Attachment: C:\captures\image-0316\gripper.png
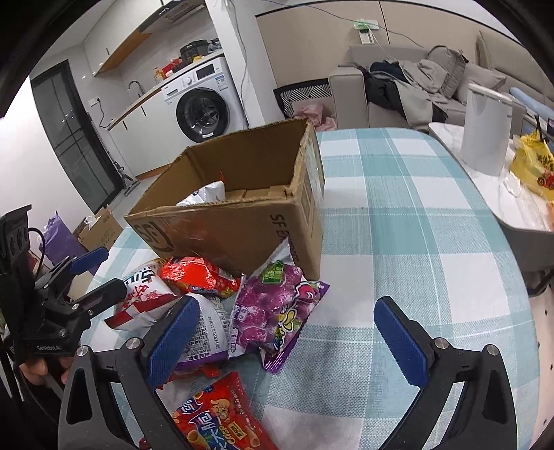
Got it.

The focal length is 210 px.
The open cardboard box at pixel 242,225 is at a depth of 0.163 m.
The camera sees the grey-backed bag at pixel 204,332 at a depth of 0.140 m.
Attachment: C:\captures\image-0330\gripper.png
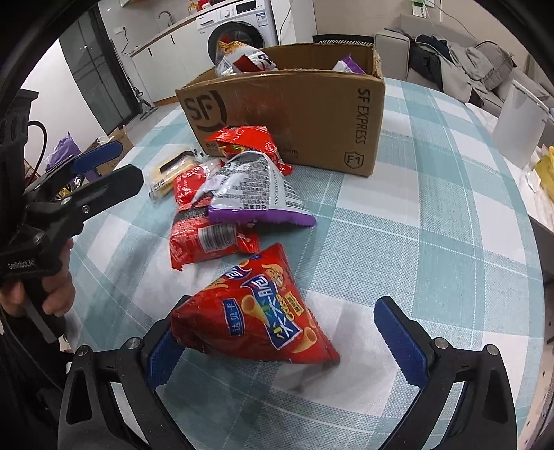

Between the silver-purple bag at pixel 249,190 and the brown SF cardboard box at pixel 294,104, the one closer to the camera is the silver-purple bag.
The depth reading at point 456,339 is 0.114 m.
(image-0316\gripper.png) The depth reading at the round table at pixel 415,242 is 0.213 m.
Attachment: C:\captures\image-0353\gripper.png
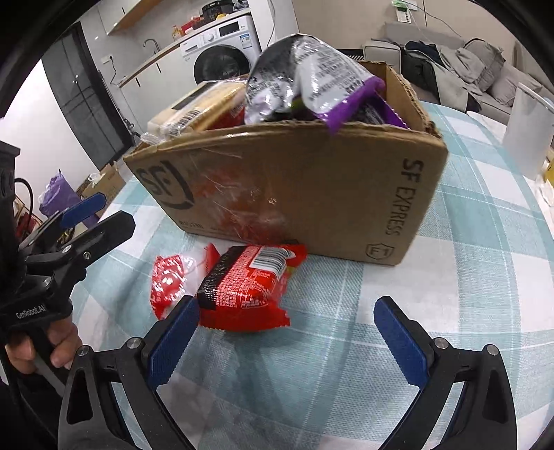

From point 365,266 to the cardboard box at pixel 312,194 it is 0.074 m.
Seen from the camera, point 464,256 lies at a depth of 0.129 m.
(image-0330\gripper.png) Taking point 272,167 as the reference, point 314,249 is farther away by 0.026 m.
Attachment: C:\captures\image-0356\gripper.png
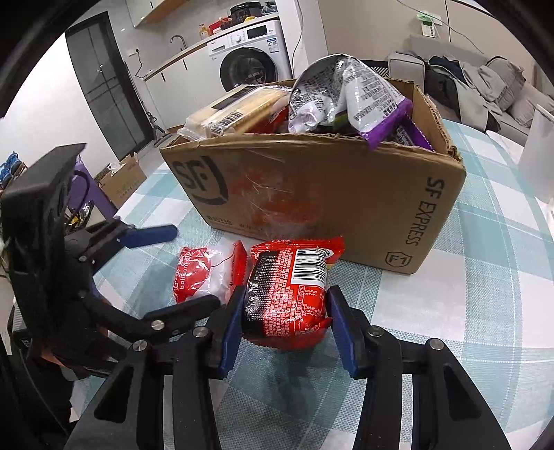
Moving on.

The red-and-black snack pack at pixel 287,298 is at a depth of 0.105 m.
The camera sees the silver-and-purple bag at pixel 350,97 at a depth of 0.083 m.
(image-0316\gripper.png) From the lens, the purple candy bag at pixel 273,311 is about 0.141 m away.
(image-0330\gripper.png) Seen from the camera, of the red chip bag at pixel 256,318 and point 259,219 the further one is point 259,219.
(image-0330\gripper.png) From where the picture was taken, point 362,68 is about 0.213 m away.
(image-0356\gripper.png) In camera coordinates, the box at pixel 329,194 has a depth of 0.118 m.
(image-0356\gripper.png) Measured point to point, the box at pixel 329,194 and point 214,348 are 0.097 m apart.
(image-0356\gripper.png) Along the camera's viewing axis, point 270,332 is 0.098 m out.
